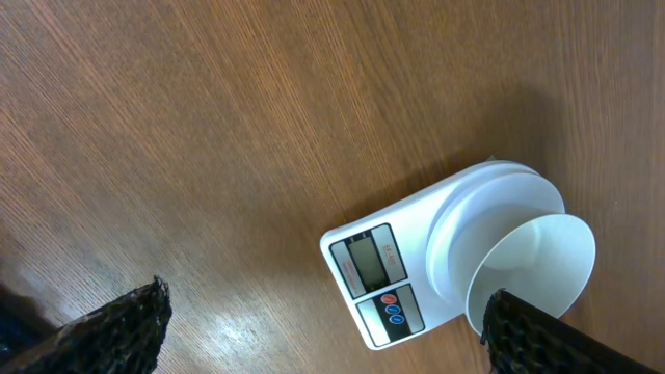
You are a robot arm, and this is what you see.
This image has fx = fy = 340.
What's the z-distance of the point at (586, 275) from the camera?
281 mm
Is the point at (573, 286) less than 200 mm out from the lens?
no
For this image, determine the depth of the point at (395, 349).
379 mm
